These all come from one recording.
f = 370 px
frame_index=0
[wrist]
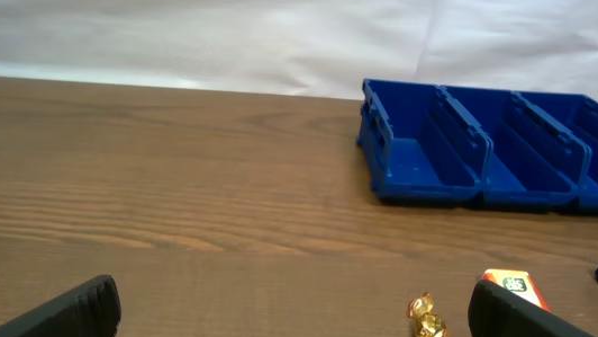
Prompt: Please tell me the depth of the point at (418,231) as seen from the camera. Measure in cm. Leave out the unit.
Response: 36.2

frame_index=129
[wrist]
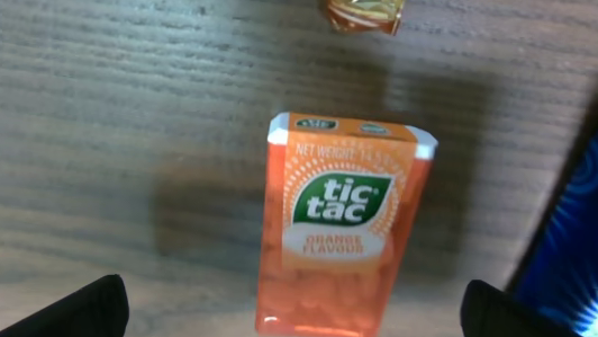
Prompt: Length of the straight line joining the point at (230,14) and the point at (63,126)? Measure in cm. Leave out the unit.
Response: 5.1

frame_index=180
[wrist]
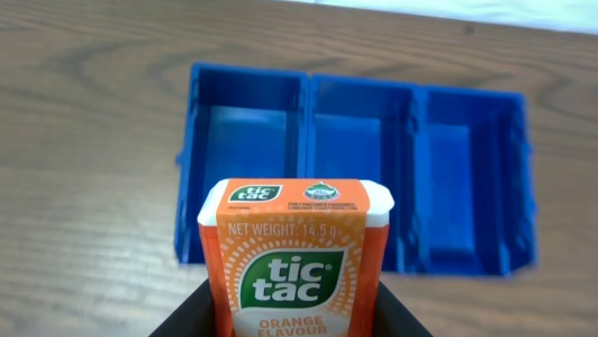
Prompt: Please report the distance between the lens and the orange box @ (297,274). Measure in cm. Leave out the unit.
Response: 7.0

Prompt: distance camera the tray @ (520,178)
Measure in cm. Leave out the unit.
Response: 32.0

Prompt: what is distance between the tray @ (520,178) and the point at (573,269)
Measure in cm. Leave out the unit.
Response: 16.4

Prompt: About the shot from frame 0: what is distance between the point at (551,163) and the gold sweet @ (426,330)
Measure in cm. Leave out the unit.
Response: 26.0

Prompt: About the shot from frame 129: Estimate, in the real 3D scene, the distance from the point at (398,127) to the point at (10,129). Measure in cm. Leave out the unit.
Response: 9.7

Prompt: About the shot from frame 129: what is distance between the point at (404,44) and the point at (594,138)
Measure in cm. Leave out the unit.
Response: 5.4

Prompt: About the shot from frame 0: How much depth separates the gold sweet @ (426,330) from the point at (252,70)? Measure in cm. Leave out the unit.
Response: 32.8

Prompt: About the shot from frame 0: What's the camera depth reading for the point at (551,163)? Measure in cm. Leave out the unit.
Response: 40.0

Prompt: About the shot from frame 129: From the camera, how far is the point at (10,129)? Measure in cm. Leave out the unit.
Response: 8.9

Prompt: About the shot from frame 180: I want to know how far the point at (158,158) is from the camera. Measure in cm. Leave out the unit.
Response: 36.0

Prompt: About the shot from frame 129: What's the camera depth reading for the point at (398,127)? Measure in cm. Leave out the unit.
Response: 8.7

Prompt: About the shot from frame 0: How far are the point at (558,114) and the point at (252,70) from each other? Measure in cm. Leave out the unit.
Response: 44.1

